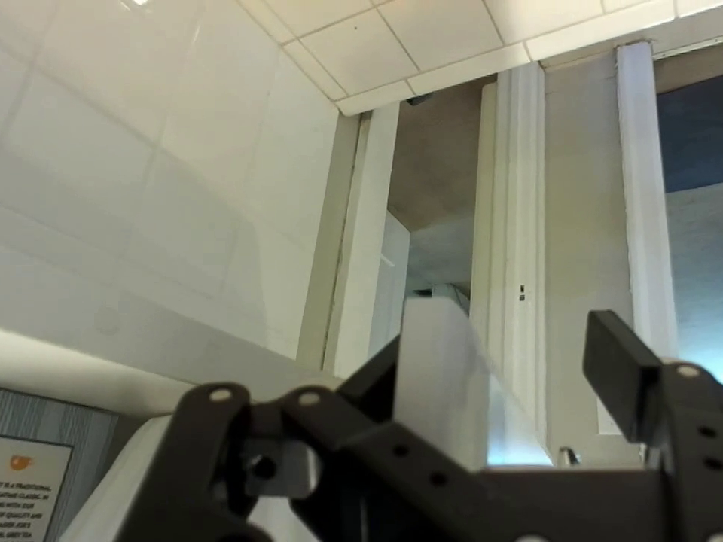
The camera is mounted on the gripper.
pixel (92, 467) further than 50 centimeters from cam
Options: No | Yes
No
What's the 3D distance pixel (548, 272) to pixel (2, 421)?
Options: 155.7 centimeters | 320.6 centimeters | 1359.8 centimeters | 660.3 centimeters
155.7 centimeters
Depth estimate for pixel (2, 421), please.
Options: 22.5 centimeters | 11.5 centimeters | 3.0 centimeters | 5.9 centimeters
22.5 centimeters
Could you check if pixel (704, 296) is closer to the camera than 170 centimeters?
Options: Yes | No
No
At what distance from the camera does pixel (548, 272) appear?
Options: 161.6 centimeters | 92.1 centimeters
161.6 centimeters
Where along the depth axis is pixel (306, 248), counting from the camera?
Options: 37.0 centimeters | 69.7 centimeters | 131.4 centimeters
69.7 centimeters
